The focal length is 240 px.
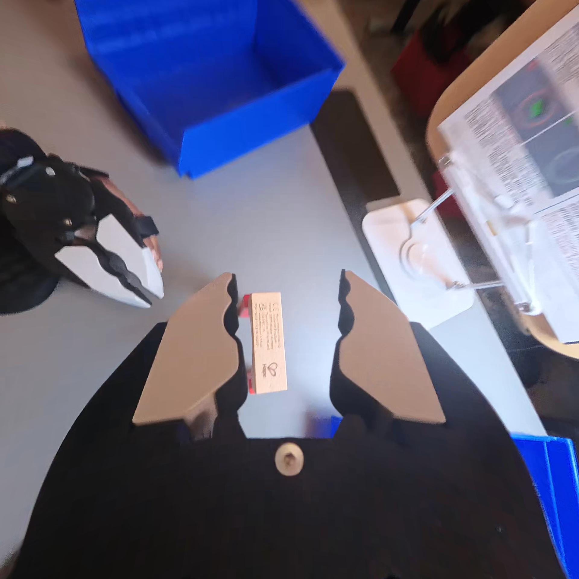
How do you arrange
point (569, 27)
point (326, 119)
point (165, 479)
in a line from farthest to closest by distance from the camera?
point (326, 119) > point (569, 27) > point (165, 479)

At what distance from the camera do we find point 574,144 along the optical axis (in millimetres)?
223

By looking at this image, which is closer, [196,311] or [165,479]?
[165,479]

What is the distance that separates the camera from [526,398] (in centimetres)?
43.3

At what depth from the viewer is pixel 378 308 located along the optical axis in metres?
0.098

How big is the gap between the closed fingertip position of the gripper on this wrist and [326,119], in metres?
0.466

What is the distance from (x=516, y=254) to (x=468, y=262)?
4.513ft

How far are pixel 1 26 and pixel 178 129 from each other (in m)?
0.279

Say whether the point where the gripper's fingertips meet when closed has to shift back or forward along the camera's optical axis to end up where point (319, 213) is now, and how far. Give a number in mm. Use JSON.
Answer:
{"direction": "forward", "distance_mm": 274}

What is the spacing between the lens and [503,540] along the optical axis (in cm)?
4.0

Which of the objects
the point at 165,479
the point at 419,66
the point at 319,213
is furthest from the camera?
the point at 419,66

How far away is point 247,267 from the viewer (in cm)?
36.3

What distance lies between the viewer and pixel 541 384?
1.407m

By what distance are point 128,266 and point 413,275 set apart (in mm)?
421

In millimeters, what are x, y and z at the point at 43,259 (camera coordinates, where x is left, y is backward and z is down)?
(229, -227, -28)

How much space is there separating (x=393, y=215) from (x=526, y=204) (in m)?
0.211

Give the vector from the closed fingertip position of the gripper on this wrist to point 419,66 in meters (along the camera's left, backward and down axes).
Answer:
(-0.828, -1.405, -1.414)

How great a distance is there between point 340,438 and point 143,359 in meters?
0.063

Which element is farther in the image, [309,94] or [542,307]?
[309,94]

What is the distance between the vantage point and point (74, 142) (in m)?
0.343

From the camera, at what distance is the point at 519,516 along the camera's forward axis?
0.148 feet

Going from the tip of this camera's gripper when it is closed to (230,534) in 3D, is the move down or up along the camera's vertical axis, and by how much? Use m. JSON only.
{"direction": "down", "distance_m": 0.049}

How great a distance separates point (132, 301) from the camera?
0.256m

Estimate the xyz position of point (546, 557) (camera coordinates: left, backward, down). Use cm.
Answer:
(-4.3, -4.1, 4.5)

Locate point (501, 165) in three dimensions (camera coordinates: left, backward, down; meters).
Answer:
(-0.229, -0.262, -0.134)

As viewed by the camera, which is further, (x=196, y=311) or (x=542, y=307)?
(x=542, y=307)
